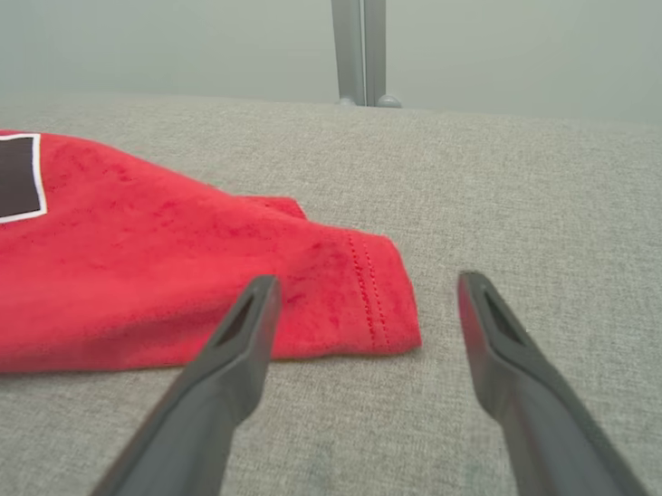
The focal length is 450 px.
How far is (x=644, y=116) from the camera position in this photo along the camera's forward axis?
1.886 feet

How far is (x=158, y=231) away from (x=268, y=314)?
10.9 centimetres

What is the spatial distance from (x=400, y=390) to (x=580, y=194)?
16.0cm

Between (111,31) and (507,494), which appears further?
(111,31)

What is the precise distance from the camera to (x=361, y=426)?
0.485ft

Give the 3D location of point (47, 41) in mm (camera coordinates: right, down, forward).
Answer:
(-478, -349, 763)

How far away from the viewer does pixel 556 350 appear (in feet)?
0.534

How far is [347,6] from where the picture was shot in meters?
0.603

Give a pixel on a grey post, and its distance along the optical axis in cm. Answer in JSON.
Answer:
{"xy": [350, 16], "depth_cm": 61.1}

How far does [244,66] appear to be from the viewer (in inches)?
27.37

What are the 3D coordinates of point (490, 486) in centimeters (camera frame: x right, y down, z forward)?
(4.8, 7.2, 13.1)

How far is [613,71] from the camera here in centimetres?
55.4

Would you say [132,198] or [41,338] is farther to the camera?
[132,198]

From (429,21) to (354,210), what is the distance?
0.463m

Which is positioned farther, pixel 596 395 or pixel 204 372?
pixel 596 395

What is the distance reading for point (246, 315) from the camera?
94 mm

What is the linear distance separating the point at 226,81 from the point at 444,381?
67.6cm

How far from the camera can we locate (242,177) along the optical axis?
0.269 metres
